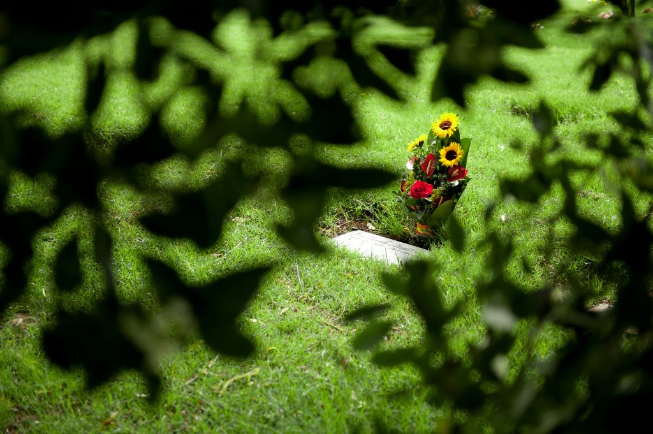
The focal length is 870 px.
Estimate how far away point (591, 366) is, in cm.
183.9
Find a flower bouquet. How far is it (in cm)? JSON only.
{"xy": [435, 174], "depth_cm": 413.8}
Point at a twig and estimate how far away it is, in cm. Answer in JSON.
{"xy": [238, 378], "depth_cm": 329.9}
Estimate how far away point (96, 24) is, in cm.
181.6
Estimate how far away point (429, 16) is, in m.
1.888
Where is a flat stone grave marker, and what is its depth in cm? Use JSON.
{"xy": [377, 246], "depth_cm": 408.3}
